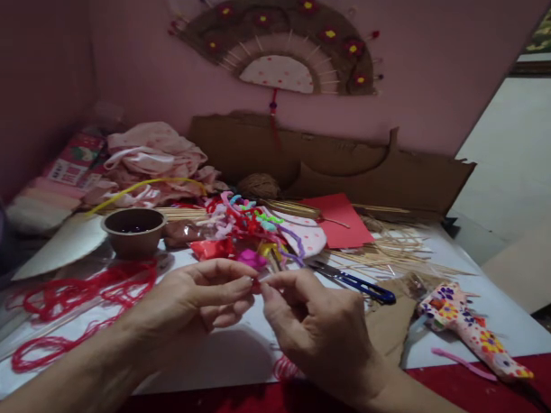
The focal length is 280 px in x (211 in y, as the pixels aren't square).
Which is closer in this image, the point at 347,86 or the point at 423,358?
the point at 423,358

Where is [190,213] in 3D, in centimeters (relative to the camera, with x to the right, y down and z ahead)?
(-13.6, 1.4, 46.0)

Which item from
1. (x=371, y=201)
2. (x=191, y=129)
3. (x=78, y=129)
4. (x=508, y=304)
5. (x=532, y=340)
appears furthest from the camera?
(x=371, y=201)

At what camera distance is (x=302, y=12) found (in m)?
0.413

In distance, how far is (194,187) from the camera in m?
0.513

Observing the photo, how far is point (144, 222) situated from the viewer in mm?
402

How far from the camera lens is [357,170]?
1.968 ft

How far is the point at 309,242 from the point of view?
1.456ft

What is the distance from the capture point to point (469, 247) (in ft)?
5.314

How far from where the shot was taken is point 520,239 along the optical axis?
53.06 inches

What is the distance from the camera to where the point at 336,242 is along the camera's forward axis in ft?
1.599

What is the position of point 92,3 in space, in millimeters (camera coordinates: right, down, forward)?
(-286, -421, 396)

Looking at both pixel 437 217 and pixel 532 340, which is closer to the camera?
pixel 532 340

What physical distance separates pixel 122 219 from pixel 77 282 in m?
0.110

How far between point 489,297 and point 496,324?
5.7 centimetres

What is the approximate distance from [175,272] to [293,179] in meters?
0.389

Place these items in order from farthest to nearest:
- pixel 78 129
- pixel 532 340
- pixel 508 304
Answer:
pixel 78 129 > pixel 508 304 > pixel 532 340

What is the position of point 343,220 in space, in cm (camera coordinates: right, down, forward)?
(12.6, 3.1, 52.7)

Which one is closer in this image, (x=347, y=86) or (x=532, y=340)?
(x=532, y=340)

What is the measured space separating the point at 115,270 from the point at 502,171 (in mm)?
1702

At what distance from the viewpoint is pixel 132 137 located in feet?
1.521

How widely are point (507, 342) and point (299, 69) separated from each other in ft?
1.969

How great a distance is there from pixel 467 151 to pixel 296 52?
1469 mm
